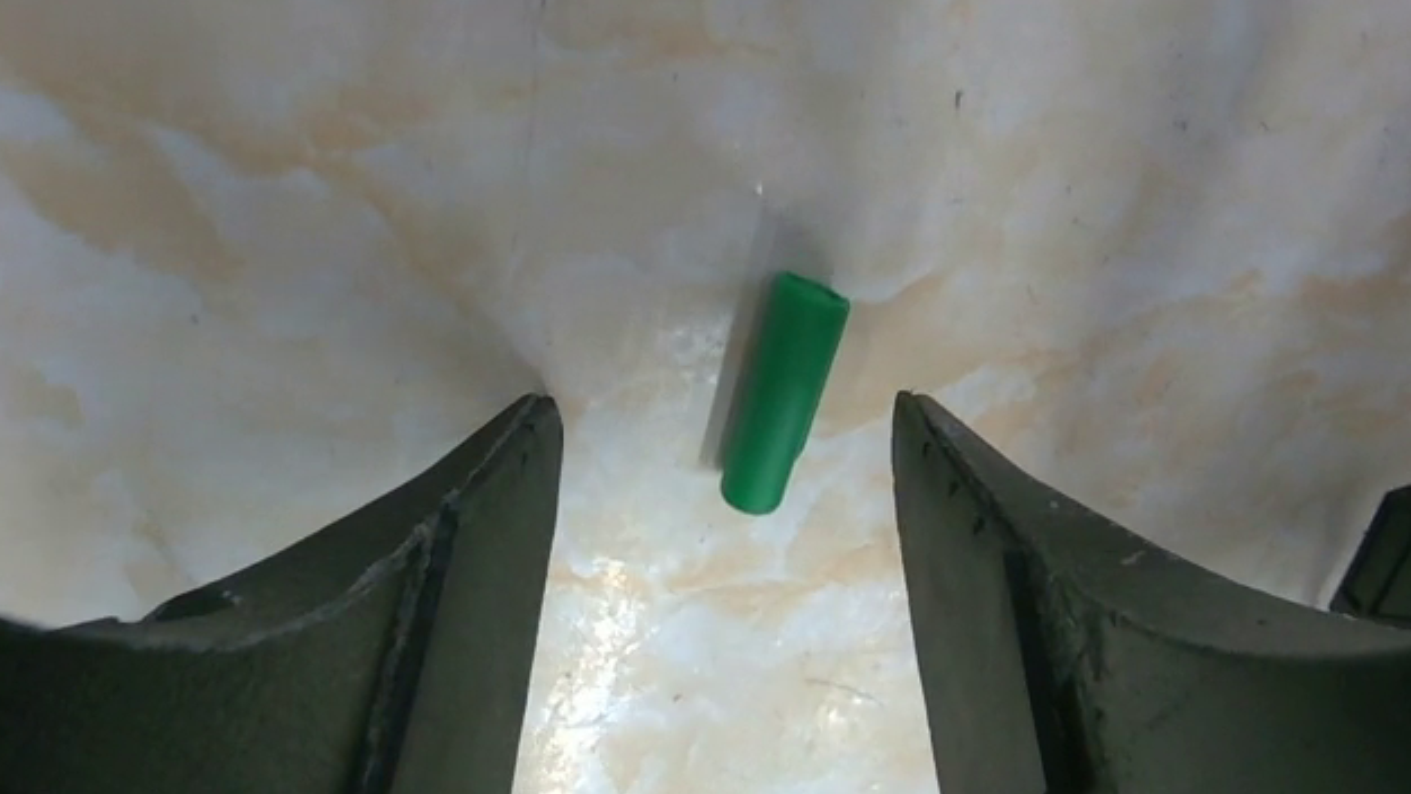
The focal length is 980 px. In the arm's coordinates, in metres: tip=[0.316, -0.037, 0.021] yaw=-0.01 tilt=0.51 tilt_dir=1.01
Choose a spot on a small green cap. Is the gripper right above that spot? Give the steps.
Small green cap: at (783, 391)
Where the gripper would land: (703, 381)
Error right in the image ≈ 0.011 m
Error up in the image ≈ 0.001 m
Image right, in the arm's axes = (cos(yaw), sin(yaw)) = (cos(-0.01), sin(-0.01)) = (1.000, -0.010)
Image up, in the arm's axes = (-sin(yaw), cos(yaw)) = (0.010, 1.000)
Move = error right × image right + error up × image up = 0.011 × (1.000, -0.010) + 0.001 × (0.010, 1.000) = (0.011, 0.001) m
New position = tip + move = (0.316, -0.037) + (0.011, 0.001) = (0.327, -0.036) m
Length of the move = √(0.011² + 0.001²) = 0.011 m
Lined up (within 0.02 m)? 0.011 < 0.02, so yes
